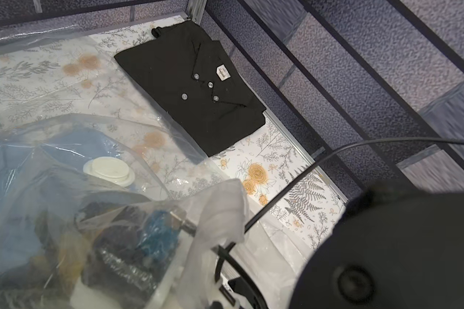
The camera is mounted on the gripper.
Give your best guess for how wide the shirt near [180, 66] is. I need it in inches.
11.2

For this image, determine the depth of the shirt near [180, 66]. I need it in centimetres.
54.1

